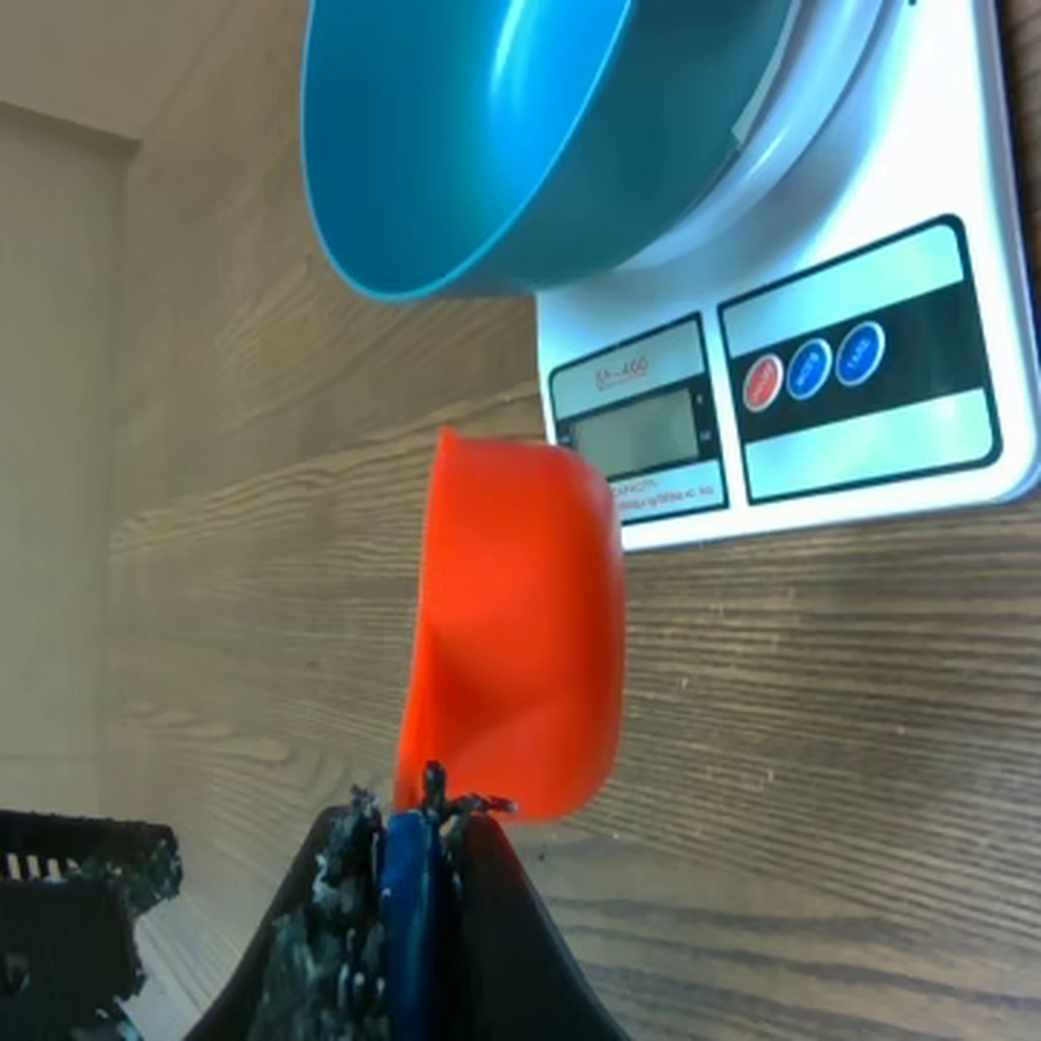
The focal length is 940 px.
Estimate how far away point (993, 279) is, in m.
0.197
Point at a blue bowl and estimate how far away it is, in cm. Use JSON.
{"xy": [519, 120], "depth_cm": 30.8}
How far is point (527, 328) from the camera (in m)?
0.366
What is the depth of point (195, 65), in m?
0.776
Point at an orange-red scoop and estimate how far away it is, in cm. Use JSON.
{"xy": [519, 640], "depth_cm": 12.8}
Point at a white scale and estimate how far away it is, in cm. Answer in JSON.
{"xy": [796, 374], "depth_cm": 23.8}
